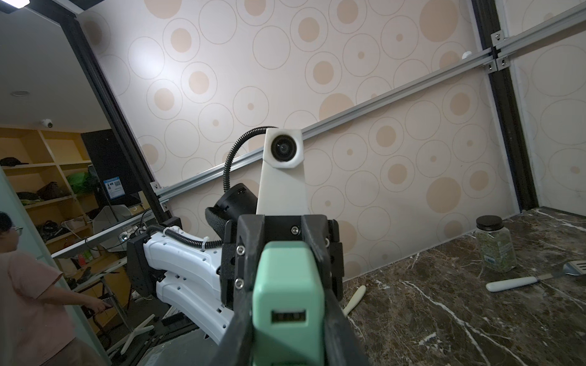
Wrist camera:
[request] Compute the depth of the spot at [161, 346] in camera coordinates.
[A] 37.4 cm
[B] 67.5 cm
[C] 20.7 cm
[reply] B
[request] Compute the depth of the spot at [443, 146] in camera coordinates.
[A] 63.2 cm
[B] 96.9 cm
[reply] A
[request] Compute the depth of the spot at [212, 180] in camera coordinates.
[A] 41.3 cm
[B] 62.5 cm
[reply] B
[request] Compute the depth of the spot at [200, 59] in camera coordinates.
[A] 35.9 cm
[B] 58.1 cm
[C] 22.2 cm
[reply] B
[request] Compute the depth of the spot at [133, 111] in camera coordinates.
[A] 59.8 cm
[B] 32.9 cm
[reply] A
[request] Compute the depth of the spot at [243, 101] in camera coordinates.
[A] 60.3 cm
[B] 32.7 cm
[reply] A
